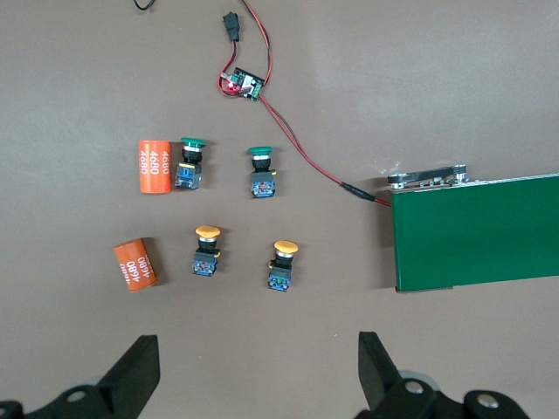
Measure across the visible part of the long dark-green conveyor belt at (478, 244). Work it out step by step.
Physical span: about 15.4 cm
Edge pixels: (473, 179), (481, 283)
Span in the image = sqrt((481 - 473)^2 + (283 - 179)^2) = 104 px
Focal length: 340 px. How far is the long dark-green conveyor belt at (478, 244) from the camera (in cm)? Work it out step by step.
Distance = focal length * physical span / span in the image = 340 * 15.4 / 104 = 50.3 cm
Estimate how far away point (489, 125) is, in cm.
52.3
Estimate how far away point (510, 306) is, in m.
0.576
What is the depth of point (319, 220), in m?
0.563
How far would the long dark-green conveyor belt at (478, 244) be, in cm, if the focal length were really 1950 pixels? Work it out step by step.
Distance = focal length * physical span / span in the image = 1950 * 15.4 / 104 = 288.8 cm
